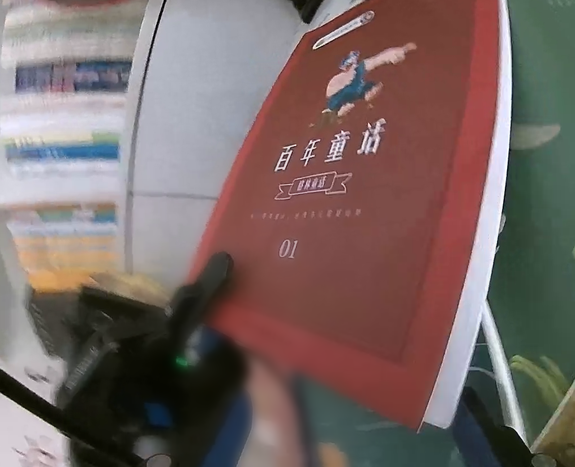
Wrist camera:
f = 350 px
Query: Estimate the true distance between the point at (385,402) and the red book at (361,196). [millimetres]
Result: 72 mm
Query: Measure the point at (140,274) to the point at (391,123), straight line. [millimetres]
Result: 574 mm
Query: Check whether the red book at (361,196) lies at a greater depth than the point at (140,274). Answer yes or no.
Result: no
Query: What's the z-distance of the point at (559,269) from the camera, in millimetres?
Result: 84 mm
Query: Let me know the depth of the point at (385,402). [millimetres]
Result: 85 mm
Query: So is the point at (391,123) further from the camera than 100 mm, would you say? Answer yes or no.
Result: yes
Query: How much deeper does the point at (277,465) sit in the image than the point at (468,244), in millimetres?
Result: 258 mm
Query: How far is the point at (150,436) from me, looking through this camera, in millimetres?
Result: 170 mm
